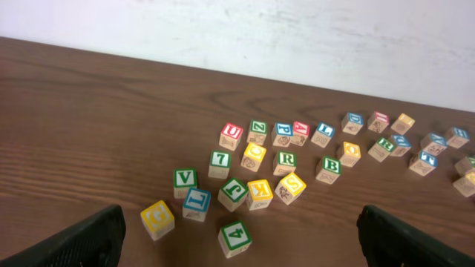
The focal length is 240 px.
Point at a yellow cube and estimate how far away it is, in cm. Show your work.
Position in the image: (254, 153)
Edge pixels: (248, 168), (258, 145)
Apparent size = sqrt((258 - 248)^2 + (168 - 145)^2) = 25 px
True size: about 4.1 cm
Depth = focal length * true size / apparent size = 240 * 4.1 / 25 = 39.4 cm
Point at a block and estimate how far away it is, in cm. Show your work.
Position in the image: (157, 216)
Edge pixels: (149, 207), (166, 233)
Apparent size = sqrt((166 - 149)^2 + (233 - 207)^2) = 31 px
True size: about 3.9 cm
Depth = focal length * true size / apparent size = 240 * 3.9 / 31 = 30.2 cm
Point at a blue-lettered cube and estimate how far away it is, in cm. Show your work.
Position in the image: (198, 196)
Edge pixels: (192, 218), (200, 189)
Apparent size = sqrt((200 - 192)^2 + (218 - 189)^2) = 30 px
True size: about 3.9 cm
Depth = focal length * true size / apparent size = 240 * 3.9 / 30 = 31.2 cm
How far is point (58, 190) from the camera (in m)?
0.317
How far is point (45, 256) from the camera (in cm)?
6.1
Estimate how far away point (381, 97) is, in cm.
61.7
